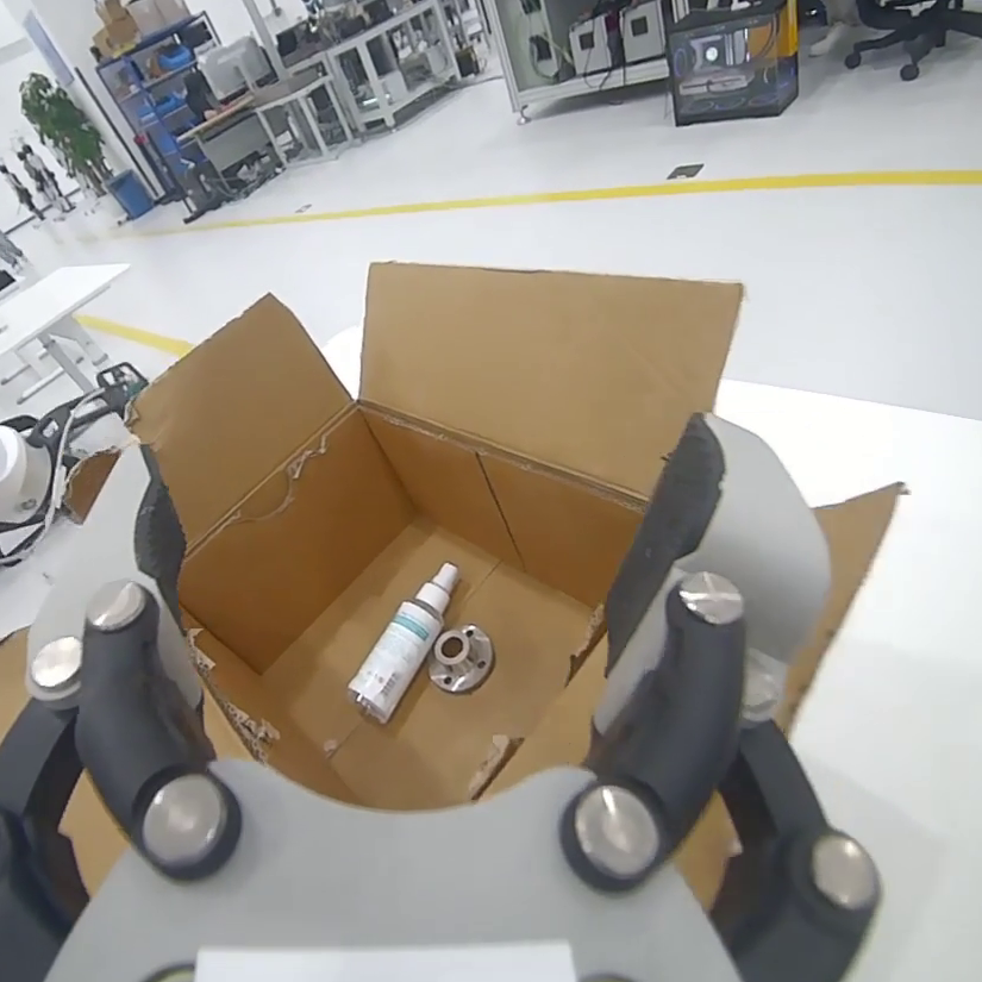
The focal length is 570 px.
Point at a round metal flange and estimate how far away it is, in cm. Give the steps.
Position in the image: (464, 651)
Endpoints: (460, 627), (460, 693)
Apparent size = 693 - 627 = 66 px
Physical size ~ 4.9 cm
Distance = focal length * physical size / apparent size = 570 * 4.9 / 66 = 42.3 cm
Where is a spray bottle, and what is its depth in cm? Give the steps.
Position in the image: (391, 668)
Endpoints: (363, 712), (453, 565)
Apparent size = sqrt((453 - 363)**2 + (712 - 565)**2) = 172 px
Physical size ~ 13.8 cm
Distance = focal length * physical size / apparent size = 570 * 13.8 / 172 = 45.7 cm
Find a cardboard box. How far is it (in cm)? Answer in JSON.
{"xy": [517, 416], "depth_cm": 37.6}
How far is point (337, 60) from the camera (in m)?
4.866
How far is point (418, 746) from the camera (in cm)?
42.4
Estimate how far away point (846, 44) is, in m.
2.508
